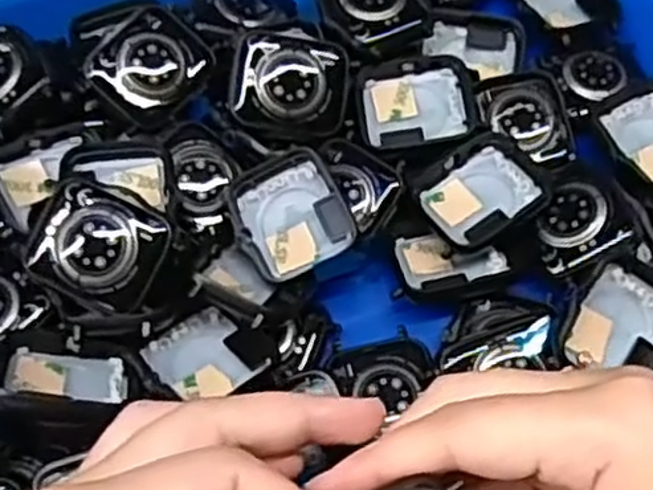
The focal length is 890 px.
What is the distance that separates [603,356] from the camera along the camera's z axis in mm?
283

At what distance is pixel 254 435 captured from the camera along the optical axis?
22.6 cm

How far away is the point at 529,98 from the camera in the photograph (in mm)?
326

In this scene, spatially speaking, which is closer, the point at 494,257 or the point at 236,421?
the point at 236,421

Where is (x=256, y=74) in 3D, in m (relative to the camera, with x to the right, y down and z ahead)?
(-0.024, -0.059, 0.314)

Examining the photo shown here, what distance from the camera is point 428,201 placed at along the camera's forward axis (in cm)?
31.3

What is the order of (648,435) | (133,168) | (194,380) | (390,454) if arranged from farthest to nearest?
(133,168) > (194,380) > (390,454) > (648,435)

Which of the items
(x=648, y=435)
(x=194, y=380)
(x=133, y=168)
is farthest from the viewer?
(x=133, y=168)

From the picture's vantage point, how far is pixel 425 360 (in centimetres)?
28.8

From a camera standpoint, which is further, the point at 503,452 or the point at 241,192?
the point at 241,192

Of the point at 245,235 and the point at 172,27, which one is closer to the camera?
the point at 245,235

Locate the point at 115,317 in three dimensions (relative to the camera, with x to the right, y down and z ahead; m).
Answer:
(-0.064, 0.022, 0.273)

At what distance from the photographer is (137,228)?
27.4cm

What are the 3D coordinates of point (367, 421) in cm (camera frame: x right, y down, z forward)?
(1.1, 4.7, 23.5)

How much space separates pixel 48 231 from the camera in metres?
0.274

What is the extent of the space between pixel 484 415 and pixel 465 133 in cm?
14.1

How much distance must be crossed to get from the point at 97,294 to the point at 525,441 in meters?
0.140

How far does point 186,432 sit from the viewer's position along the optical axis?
224 mm

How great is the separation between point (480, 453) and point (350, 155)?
139 millimetres

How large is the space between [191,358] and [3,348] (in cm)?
5.7

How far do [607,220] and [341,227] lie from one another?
89 mm

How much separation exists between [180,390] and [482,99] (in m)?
0.150

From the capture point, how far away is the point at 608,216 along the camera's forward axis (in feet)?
0.964
